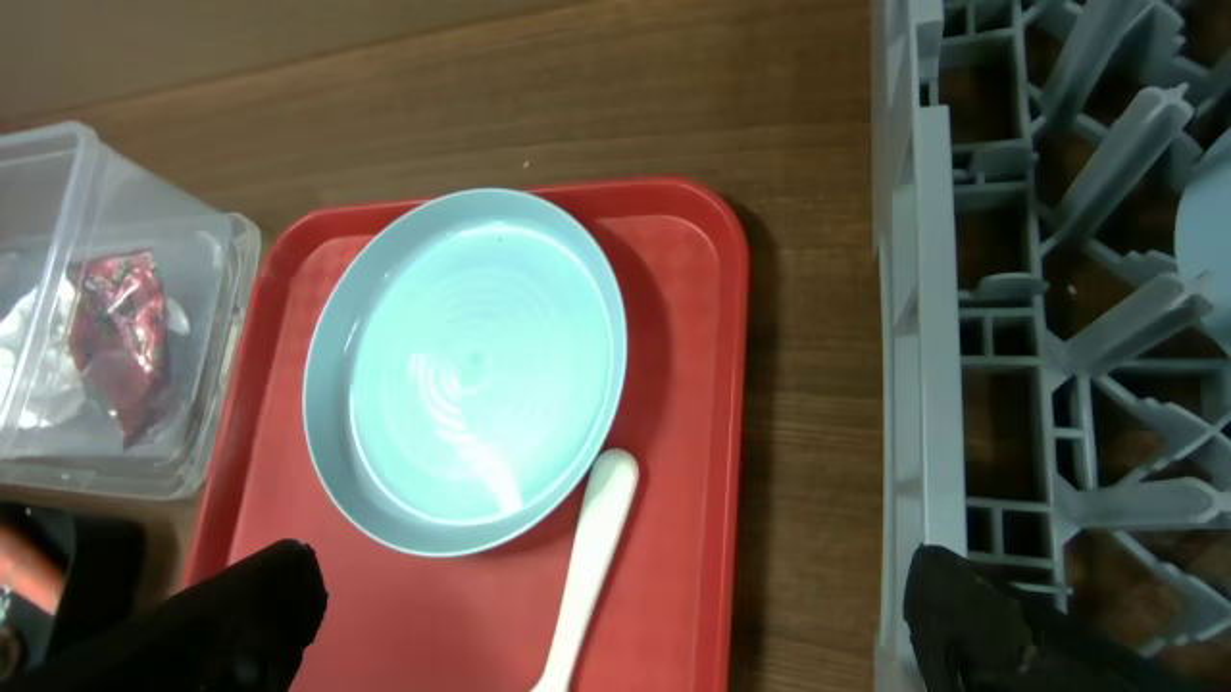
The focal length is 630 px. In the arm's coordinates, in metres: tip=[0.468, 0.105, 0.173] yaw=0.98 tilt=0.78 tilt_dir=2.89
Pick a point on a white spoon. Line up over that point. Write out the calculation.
White spoon: pixel (612, 473)
Going straight down, the gripper lands at: (748, 549)
Error right in the picture ~ -0.056 m
Error up in the picture ~ 0.031 m
Picture right, in the arm's axes = (cos(yaw), sin(yaw)) = (cos(0.98), sin(0.98)) = (0.557, 0.830)
Picture up, in the arm's axes = (-sin(yaw), cos(yaw)) = (-0.830, 0.557)
Move = error right * picture right + error up * picture up = -0.056 * (0.557, 0.830) + 0.031 * (-0.830, 0.557) = (-0.057, -0.029) m
Target = tip + move = (0.468, 0.105) + (-0.057, -0.029) = (0.411, 0.076) m
Length of the move = sqrt((-0.057)**2 + (-0.029)**2) = 0.064 m
Already lined up (within 0.02 m)? 0.064 >= 0.02, so no
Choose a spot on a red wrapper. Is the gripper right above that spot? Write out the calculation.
Red wrapper: pixel (118, 333)
Going straight down, the gripper lands at: (748, 549)
Error right in the picture ~ -0.384 m
Error up in the picture ~ 0.126 m
Picture right, in the arm's axes = (cos(yaw), sin(yaw)) = (cos(0.98), sin(0.98)) = (0.557, 0.830)
Picture up, in the arm's axes = (-sin(yaw), cos(yaw)) = (-0.830, 0.557)
Move = error right * picture right + error up * picture up = -0.384 * (0.557, 0.830) + 0.126 * (-0.830, 0.557) = (-0.318, -0.249) m
Target = tip + move = (0.468, 0.105) + (-0.318, -0.249) = (0.150, -0.144) m
Length of the move = sqrt((-0.318)**2 + (-0.249)**2) = 0.404 m
Lined up (within 0.02 m)? 0.404 >= 0.02, so no
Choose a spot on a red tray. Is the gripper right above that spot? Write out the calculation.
Red tray: pixel (437, 625)
Going straight down, the gripper lands at: (748, 549)
Error right in the picture ~ -0.148 m
Error up in the picture ~ -0.036 m
Picture right, in the arm's axes = (cos(yaw), sin(yaw)) = (cos(0.98), sin(0.98)) = (0.557, 0.830)
Picture up, in the arm's axes = (-sin(yaw), cos(yaw)) = (-0.830, 0.557)
Move = error right * picture right + error up * picture up = -0.148 * (0.557, 0.830) + (-0.036) * (-0.830, 0.557) = (-0.053, -0.143) m
Target = tip + move = (0.468, 0.105) + (-0.053, -0.143) = (0.415, -0.038) m
Length of the move = sqrt((-0.053)**2 + (-0.143)**2) = 0.153 m
Lined up (within 0.02 m)? 0.153 >= 0.02, so no
